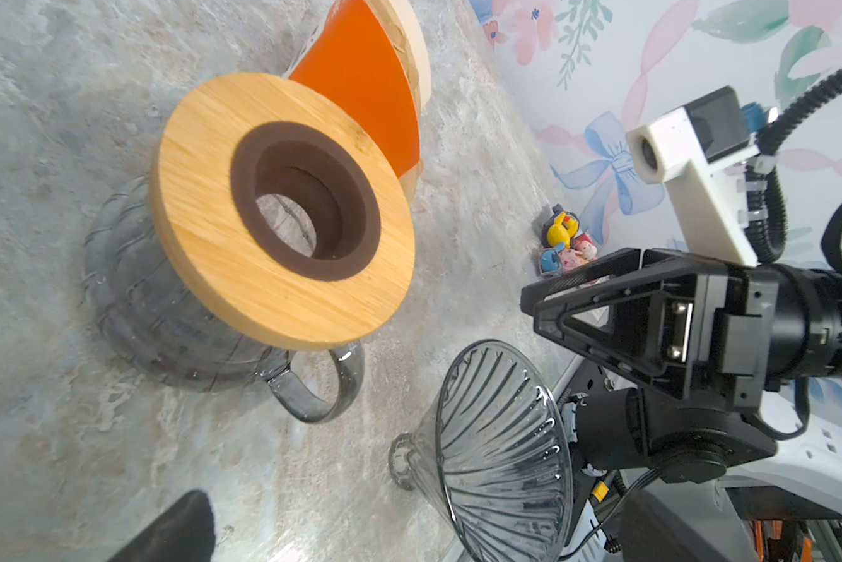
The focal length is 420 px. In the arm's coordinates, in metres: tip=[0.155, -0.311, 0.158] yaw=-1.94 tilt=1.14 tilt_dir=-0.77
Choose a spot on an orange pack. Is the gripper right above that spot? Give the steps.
Orange pack: at (362, 60)
Where the gripper would land: (201, 526)
Error right in the picture ≈ 0.001 m
Error up in the picture ≈ 0.201 m
Picture right, in the arm's axes = (cos(yaw), sin(yaw)) = (cos(-1.94), sin(-1.94)) = (-0.361, -0.933)
Picture up, in the arm's axes = (-sin(yaw), cos(yaw)) = (0.933, -0.361)
Move = error right × picture right + error up × picture up = 0.001 × (-0.361, -0.933) + 0.201 × (0.933, -0.361) = (0.187, -0.073) m
Goal = tip + move = (0.155, -0.311) + (0.187, -0.073) = (0.342, -0.384) m
Distance to move = √(0.187² + (-0.073)²) = 0.201 m
Lined up (within 0.02 m)? 0.201 ≥ 0.02, so no
